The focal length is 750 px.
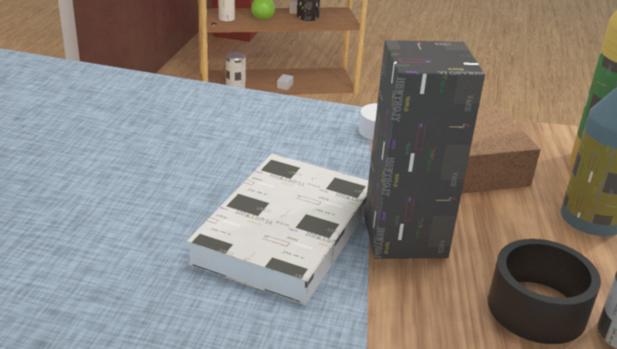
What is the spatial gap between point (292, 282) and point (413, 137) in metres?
0.17

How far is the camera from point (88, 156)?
0.89 m

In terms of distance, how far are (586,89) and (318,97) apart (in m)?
1.00

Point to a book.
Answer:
(281, 227)

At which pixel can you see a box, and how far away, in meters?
[420,147], 0.685 meters

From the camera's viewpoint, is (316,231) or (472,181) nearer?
(316,231)

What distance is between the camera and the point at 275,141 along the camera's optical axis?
0.95 metres

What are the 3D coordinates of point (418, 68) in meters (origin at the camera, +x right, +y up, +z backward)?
(0.096, 0.093, -0.651)

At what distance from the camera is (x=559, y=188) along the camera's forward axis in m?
0.89

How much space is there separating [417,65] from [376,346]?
25.0cm

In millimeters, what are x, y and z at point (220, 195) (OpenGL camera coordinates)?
(-99, -23, -839)

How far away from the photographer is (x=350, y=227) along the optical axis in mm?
772

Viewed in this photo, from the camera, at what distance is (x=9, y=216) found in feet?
2.58

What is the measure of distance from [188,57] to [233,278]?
2.16 metres

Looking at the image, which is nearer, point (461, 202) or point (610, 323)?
point (610, 323)

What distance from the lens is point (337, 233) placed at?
2.425ft

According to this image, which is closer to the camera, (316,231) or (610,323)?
(610,323)

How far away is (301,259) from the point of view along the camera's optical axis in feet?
2.30

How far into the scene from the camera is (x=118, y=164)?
0.88 meters
